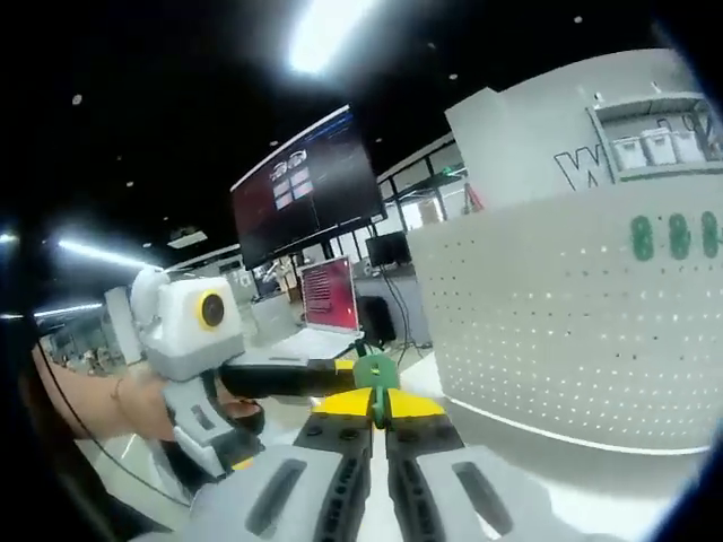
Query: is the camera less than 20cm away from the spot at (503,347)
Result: no
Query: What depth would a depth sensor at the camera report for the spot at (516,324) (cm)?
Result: about 28.9cm
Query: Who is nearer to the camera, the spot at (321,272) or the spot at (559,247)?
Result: the spot at (559,247)
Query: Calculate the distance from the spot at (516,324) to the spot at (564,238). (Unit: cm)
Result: about 13.9cm
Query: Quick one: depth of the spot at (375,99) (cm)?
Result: about 217.8cm
